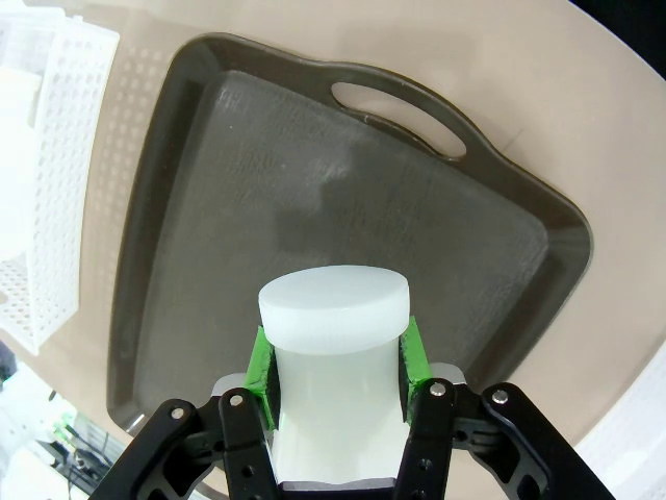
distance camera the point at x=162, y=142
22.1 cm
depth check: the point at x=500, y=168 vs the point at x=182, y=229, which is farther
The point at x=182, y=229
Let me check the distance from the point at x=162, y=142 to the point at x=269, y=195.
8.0 cm
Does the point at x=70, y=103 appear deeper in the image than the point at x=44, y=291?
No
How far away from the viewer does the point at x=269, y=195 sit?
24.1 cm
